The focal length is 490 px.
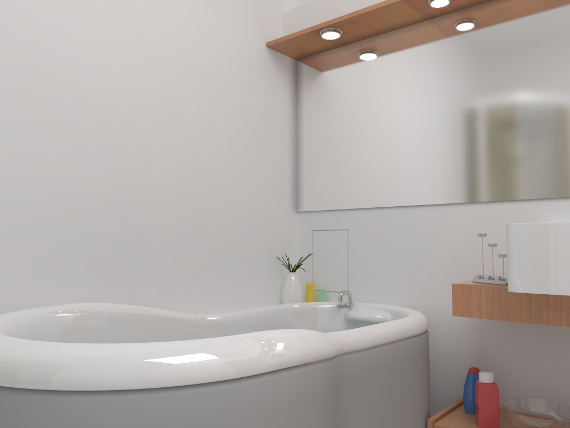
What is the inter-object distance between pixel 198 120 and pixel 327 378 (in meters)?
1.41

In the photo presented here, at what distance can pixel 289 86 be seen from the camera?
282 cm

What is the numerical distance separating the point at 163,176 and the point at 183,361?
1278 mm

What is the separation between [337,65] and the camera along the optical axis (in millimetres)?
2691

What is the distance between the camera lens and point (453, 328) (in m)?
2.22

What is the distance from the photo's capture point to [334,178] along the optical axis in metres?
2.67

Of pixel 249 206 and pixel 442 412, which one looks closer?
pixel 442 412

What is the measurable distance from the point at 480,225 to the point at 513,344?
20.2 inches

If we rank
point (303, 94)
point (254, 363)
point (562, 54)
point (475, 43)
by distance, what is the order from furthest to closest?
point (303, 94), point (475, 43), point (562, 54), point (254, 363)

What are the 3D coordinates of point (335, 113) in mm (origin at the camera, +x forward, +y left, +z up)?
(2683, -274, 546)

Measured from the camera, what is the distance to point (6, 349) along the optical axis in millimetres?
1004

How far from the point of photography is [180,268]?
2181 mm

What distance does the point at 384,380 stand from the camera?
1.72 m

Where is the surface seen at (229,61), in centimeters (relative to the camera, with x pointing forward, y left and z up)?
(246, 28, 76)

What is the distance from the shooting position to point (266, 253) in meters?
2.62

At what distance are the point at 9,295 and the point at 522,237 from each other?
1673 mm

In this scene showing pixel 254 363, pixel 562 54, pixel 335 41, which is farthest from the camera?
pixel 335 41

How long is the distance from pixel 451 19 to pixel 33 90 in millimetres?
1805

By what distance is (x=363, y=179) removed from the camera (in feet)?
8.37

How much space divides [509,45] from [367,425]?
165cm

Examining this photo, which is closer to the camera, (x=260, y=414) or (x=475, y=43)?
(x=260, y=414)

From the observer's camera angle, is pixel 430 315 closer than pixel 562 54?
No

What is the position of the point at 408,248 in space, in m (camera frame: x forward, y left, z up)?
(2.38, -0.60, -0.17)
